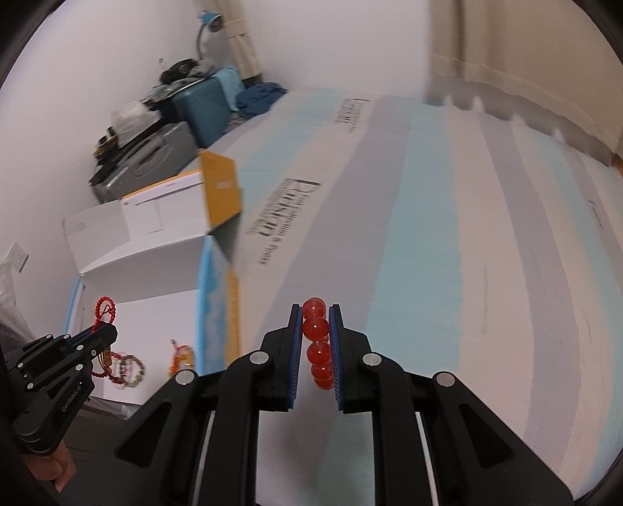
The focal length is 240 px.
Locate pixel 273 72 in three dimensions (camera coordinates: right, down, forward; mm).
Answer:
(-227, -939, 966)

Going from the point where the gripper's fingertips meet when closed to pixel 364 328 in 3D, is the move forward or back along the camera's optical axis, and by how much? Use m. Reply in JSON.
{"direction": "forward", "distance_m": 0.200}

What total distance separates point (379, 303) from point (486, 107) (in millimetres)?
1076

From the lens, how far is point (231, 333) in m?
0.32

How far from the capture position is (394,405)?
5.2 cm

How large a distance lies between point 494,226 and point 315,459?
1.781 feet

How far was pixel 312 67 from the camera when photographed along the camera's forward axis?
35.38 inches

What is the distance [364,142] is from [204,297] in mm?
647

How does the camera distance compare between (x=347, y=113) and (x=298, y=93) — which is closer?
(x=347, y=113)

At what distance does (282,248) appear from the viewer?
0.44 m

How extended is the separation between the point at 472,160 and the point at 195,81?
1136 mm

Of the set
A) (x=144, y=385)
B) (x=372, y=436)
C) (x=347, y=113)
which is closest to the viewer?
(x=372, y=436)

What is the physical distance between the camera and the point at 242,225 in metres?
0.50

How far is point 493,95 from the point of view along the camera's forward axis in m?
0.68

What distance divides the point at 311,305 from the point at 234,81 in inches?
47.12

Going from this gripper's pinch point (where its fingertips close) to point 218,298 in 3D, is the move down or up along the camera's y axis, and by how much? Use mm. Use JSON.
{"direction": "down", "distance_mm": 24}

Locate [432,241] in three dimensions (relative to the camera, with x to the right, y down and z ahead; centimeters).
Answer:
(21.7, -2.3, 41.5)

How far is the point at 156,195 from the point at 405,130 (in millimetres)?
787

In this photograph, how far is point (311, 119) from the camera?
82.0 cm

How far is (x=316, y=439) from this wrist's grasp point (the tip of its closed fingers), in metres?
0.23

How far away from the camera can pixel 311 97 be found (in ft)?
3.02

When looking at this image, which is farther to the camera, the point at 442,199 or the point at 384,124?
the point at 384,124

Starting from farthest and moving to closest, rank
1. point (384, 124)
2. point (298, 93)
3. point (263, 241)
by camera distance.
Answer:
point (298, 93), point (384, 124), point (263, 241)

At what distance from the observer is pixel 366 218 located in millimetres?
471

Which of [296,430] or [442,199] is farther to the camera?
[442,199]

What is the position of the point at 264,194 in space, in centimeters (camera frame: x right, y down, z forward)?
(-13.0, -14.3, 56.3)

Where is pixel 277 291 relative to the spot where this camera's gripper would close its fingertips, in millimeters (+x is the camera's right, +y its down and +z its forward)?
(-66, 25, 255)
